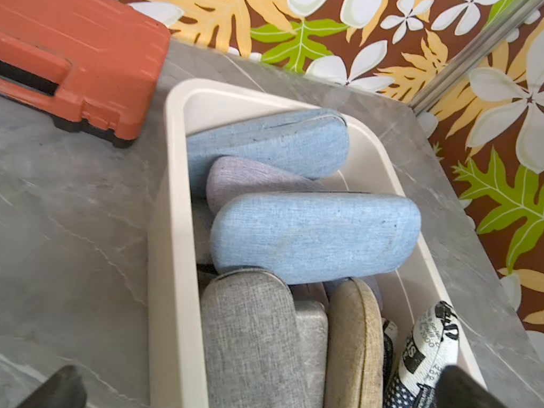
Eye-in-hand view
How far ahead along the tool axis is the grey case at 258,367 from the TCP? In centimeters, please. 7.0cm
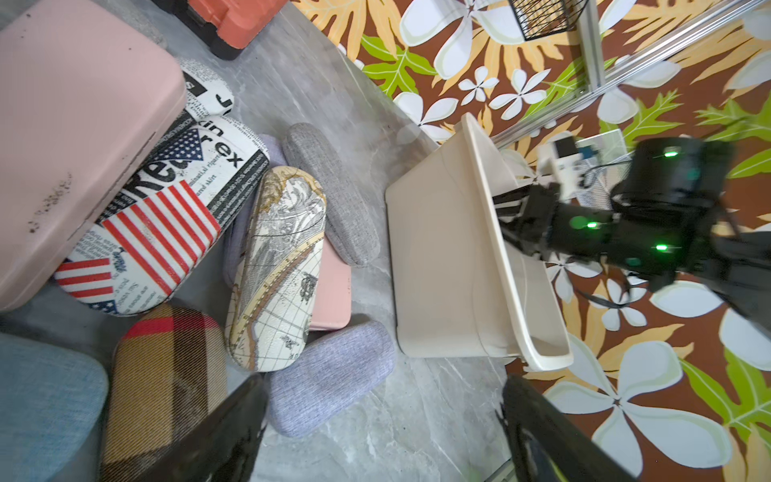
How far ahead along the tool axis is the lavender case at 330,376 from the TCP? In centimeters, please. 10.5cm
